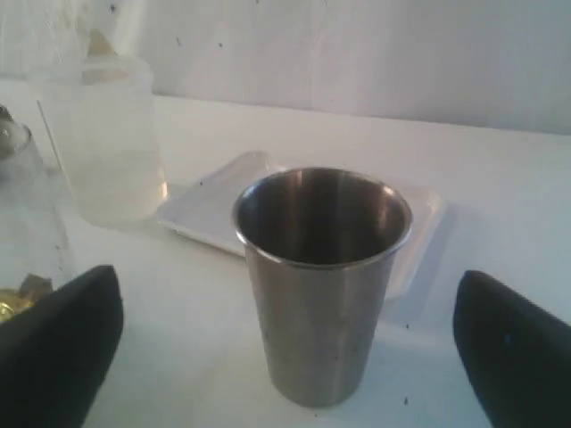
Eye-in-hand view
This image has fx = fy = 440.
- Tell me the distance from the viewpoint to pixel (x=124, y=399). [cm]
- 27.5 centimeters
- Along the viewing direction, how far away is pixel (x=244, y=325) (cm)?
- 32.4 centimeters
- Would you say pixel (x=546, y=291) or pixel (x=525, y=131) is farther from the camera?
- Pixel (x=525, y=131)
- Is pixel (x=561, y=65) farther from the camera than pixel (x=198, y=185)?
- Yes
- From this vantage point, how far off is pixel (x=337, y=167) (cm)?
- 53.8 centimeters
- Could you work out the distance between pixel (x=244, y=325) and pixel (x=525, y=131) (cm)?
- 49.8 centimeters
